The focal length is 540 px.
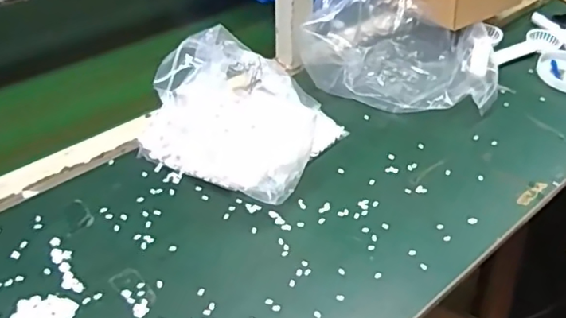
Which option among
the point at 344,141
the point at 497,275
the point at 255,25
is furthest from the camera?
the point at 497,275

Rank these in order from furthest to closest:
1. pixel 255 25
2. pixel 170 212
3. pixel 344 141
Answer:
pixel 255 25 > pixel 344 141 > pixel 170 212

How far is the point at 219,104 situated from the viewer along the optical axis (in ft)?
2.419

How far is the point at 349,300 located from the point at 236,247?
140 millimetres

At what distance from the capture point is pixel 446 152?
72.5 centimetres

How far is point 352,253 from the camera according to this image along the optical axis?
1.986 ft

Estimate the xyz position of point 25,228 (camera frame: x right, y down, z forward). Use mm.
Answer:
(-283, 77, 639)

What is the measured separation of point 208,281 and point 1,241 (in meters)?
0.234

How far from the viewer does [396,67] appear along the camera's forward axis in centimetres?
84.7

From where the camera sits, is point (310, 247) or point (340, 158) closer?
point (310, 247)

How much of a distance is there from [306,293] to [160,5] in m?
0.767

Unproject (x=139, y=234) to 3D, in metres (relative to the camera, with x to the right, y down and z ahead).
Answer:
(-0.158, 0.084, 0.630)

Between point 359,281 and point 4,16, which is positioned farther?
point 4,16

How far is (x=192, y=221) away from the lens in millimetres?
642

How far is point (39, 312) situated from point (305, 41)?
1.608 ft

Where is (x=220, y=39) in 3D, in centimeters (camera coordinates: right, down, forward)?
(-7.2, -14.4, 66.1)

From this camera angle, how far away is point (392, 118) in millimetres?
778

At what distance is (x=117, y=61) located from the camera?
836 millimetres

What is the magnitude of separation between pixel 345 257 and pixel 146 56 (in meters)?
0.440

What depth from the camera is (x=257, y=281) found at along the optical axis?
581 mm

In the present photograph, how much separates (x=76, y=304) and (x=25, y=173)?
21.2 centimetres

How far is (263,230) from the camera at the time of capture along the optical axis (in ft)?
2.063

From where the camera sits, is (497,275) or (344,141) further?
(497,275)
